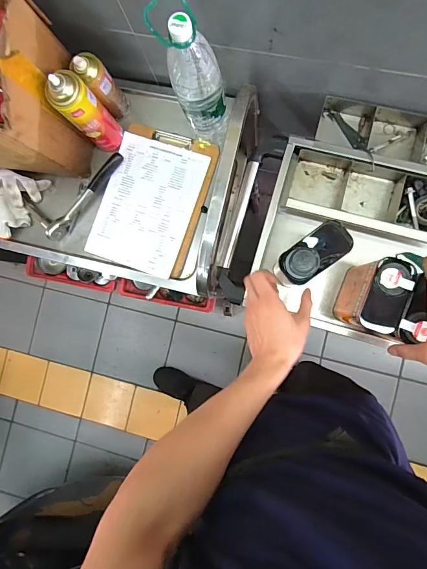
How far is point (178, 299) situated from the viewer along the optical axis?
4.425ft

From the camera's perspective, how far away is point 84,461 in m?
1.580

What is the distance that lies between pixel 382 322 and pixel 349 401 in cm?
13.8

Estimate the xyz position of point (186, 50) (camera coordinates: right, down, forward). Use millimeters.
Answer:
(-40, -349, 546)

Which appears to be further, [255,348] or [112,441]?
[112,441]

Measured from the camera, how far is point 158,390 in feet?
5.072

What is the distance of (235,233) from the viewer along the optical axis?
740 mm

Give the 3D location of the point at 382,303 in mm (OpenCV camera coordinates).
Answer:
(261, 29, 566)

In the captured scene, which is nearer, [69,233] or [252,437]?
[252,437]

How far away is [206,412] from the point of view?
0.433 m

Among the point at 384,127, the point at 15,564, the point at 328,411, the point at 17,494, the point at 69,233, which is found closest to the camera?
the point at 328,411

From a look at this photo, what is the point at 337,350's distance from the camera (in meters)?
1.501

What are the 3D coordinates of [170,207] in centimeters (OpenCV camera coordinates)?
(-9.7, -17.4, 82.6)

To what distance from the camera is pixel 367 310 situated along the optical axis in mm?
579

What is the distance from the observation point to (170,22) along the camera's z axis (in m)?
0.510

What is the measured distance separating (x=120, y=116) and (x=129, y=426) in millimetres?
1241

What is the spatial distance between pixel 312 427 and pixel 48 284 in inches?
58.37

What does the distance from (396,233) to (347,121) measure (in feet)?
0.908

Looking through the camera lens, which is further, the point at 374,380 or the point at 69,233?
the point at 374,380

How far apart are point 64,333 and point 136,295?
512 mm

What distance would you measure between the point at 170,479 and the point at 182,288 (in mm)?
495

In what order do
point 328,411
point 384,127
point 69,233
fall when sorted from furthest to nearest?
point 69,233 → point 384,127 → point 328,411

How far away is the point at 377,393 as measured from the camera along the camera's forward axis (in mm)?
1475
